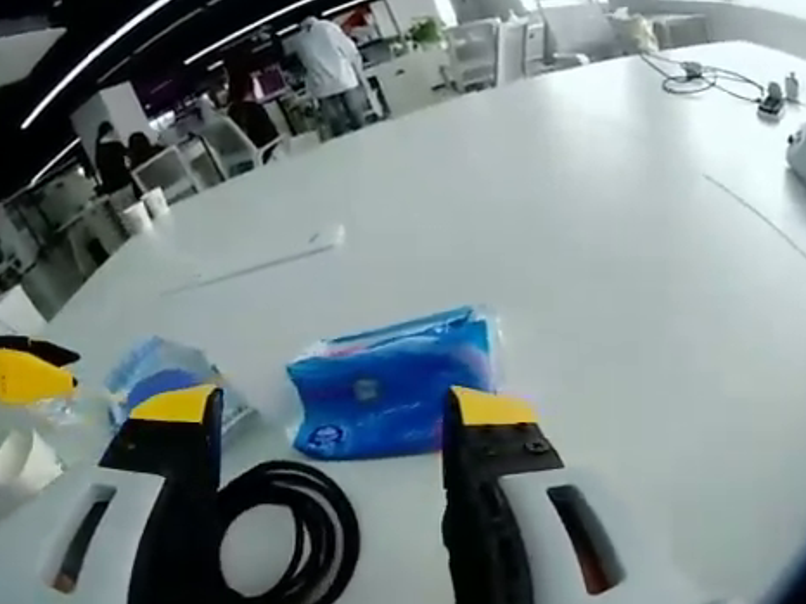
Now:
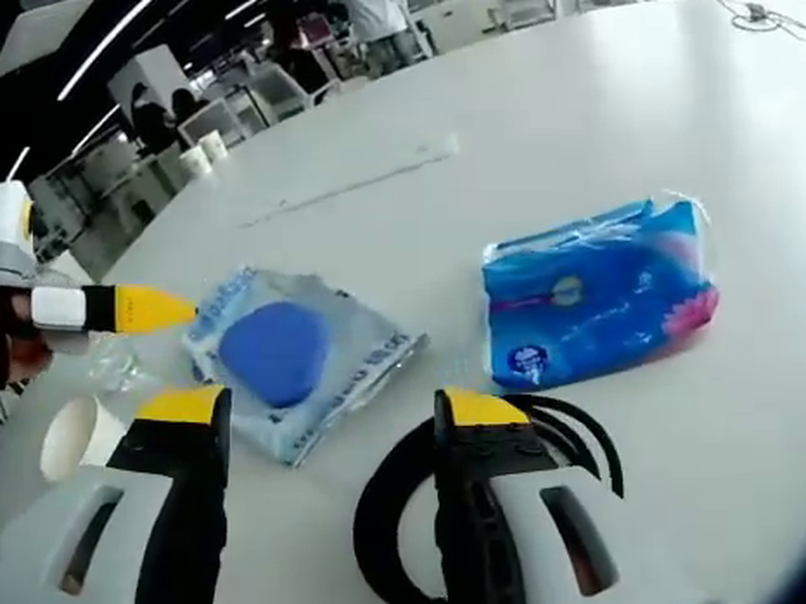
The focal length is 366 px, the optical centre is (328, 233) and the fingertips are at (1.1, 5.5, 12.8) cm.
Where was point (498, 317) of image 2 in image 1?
[310, 402]
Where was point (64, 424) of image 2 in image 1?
[6, 455]
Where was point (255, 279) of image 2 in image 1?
[159, 347]
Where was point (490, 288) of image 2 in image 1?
[296, 381]
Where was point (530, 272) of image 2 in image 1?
[326, 372]
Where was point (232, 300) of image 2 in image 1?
[141, 362]
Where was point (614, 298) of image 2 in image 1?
[408, 396]
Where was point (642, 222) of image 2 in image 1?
[448, 332]
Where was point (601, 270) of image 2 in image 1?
[396, 374]
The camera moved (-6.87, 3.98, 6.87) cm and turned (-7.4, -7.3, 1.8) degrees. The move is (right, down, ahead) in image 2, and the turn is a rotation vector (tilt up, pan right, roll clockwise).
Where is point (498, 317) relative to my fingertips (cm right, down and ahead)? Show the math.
In image 1: (310, 402)
Lens distortion: too large to triangulate
Depth ≈ 17.3 cm
Right of the camera ≈ 8.9 cm
Down from the camera ≈ 4.4 cm
Offset = (right, down, depth) - fingertips = (8.9, 4.4, 17.3) - (1.1, 5.5, 12.8) = (7.8, -1.1, 4.5) cm
Between the fingers? no
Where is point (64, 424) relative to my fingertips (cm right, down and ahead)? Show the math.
In image 1: (6, 455)
Lens distortion: too large to triangulate
Depth ≈ 17.3 cm
Right of the camera ≈ -17.8 cm
Down from the camera ≈ 12.9 cm
Offset = (right, down, depth) - fingertips = (-17.8, 12.9, 17.3) - (1.1, 5.5, 12.8) = (-18.9, 7.4, 4.5) cm
Between the fingers? no
